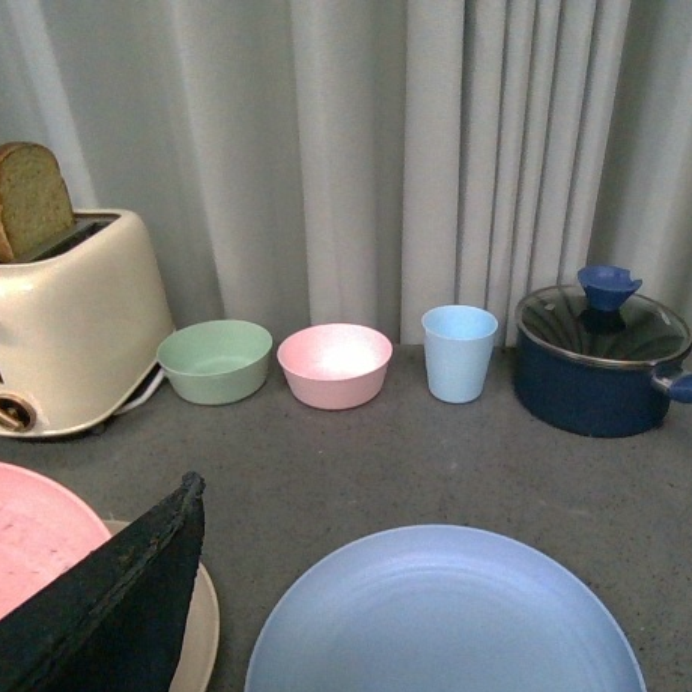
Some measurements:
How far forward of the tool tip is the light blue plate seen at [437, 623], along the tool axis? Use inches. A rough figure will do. 7 in along the approach axis.
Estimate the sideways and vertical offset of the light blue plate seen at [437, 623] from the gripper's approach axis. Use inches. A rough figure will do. You'd move 1 in right and 10 in down.
